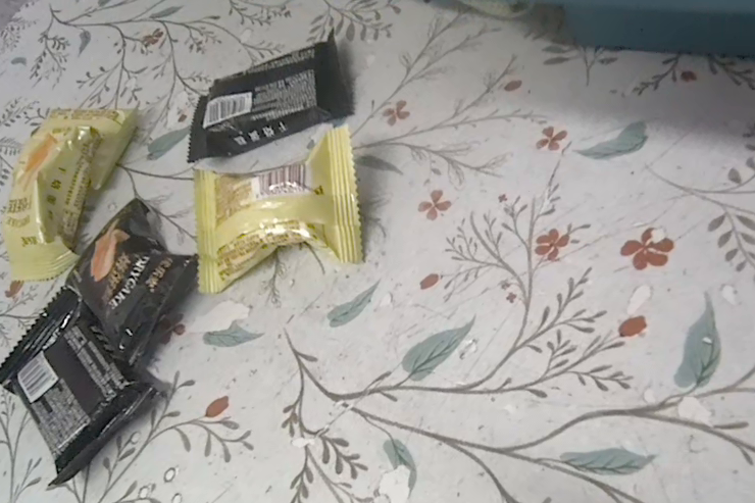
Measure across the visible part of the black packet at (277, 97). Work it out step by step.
Real size ~ 8.6 cm
Endpoints: (189, 127), (344, 75)
Apparent size = sqrt((344 - 189)**2 + (127 - 75)**2) = 163 px
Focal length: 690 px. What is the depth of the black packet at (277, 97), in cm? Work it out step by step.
Distance from the camera = focal length * real size / apparent size = 690 * 8.6 / 163 = 36.4 cm
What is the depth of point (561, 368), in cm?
23.5
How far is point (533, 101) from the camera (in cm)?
29.9
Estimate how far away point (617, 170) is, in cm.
26.5
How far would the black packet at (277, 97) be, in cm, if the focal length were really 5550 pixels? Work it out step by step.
Distance from the camera = focal length * real size / apparent size = 5550 * 8.6 / 163 = 292.8 cm
